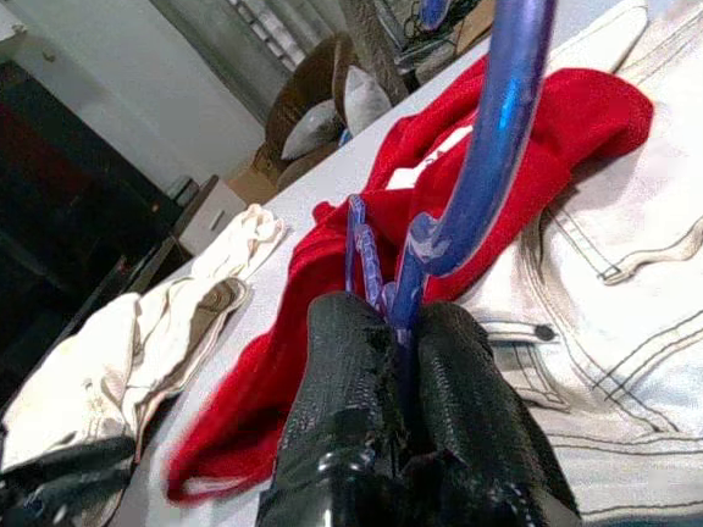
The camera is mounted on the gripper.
Say how far pixel x=652, y=248 is from pixel x=303, y=406. Measure in meters.
0.20 metres
Say how far pixel x=234, y=420 is from pixel x=289, y=447. Measure in meters.
0.28 metres
Say how far pixel x=665, y=439 is from pixel x=530, y=417. Measure in meters.
0.13 metres
Tell which is farther away: pixel x=665, y=439 or pixel x=289, y=447.
pixel x=665, y=439
